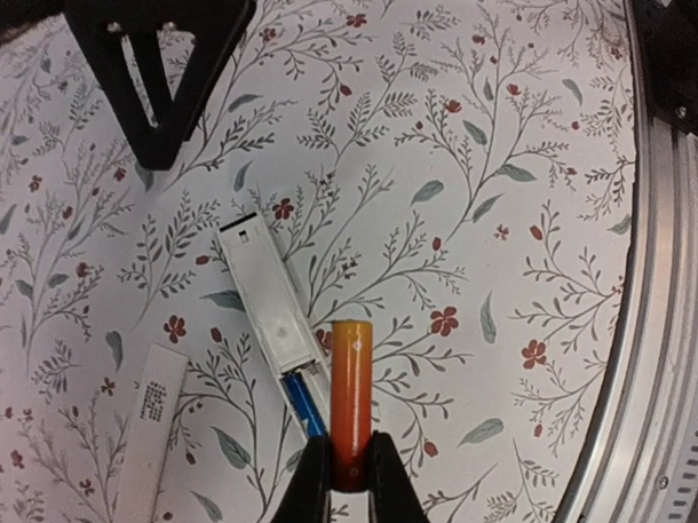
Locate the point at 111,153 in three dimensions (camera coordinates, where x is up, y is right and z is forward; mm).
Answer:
(85, -189, 264)

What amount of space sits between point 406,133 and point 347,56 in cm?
8.4

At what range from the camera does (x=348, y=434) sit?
86mm

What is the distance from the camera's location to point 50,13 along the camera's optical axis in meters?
0.122

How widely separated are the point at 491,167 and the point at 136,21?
22.7 cm

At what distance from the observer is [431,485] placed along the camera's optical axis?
206 millimetres

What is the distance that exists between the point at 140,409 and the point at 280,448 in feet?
0.310

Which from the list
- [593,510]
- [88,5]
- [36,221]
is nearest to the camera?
[88,5]

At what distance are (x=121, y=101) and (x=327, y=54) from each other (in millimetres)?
195

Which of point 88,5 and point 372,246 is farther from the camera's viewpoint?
point 372,246

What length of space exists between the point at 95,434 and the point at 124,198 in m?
0.172

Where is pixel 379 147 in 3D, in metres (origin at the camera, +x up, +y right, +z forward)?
(0.077, 0.021, 0.256)

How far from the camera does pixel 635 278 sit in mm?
229

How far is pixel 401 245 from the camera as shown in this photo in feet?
0.788

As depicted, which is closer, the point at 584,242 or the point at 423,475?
the point at 423,475

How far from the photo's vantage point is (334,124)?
10.30 inches

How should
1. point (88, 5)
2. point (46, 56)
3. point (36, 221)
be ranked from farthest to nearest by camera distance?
point (46, 56) → point (36, 221) → point (88, 5)

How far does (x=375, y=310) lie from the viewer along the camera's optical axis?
0.759ft

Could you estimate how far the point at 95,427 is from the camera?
21.6cm

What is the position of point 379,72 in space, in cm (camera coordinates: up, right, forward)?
(14.3, 2.3, 27.2)

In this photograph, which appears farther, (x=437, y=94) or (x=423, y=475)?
(x=437, y=94)

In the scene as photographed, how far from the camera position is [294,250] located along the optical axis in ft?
0.792

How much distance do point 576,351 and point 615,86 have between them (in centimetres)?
23.7
